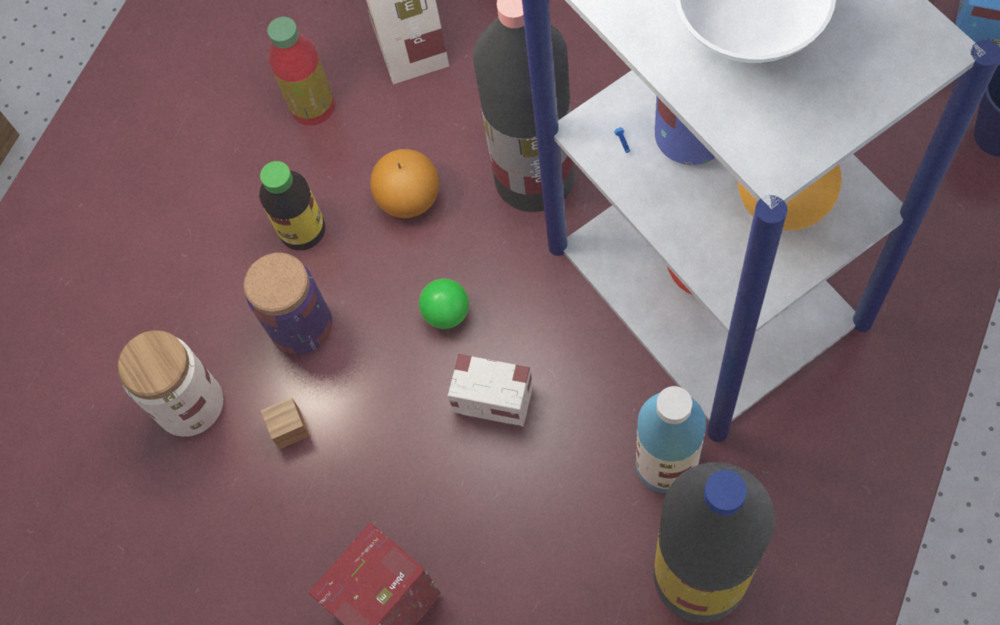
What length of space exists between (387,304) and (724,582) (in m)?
0.50

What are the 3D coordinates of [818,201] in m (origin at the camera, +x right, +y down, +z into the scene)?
(0.256, -0.089, 1.037)

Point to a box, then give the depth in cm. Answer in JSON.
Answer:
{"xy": [376, 583], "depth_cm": 113.3}

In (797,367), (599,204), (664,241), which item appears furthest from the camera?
(599,204)

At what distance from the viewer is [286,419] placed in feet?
4.23

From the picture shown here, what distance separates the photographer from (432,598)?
4.009 ft

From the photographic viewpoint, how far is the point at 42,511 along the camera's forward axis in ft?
4.29

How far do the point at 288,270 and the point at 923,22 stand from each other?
2.102 feet

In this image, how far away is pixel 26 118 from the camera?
2.48 m

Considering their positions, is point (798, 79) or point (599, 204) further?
point (599, 204)

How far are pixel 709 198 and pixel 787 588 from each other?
15.15 inches

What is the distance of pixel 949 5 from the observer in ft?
4.77

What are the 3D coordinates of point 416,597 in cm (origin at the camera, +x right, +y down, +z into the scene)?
(-7.5, 25.8, 117.0)

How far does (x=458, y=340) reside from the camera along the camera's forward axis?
134.3cm

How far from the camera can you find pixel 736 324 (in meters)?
1.01

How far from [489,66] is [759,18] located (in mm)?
339

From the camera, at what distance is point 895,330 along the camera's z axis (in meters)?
1.31

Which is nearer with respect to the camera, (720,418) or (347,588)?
(347,588)
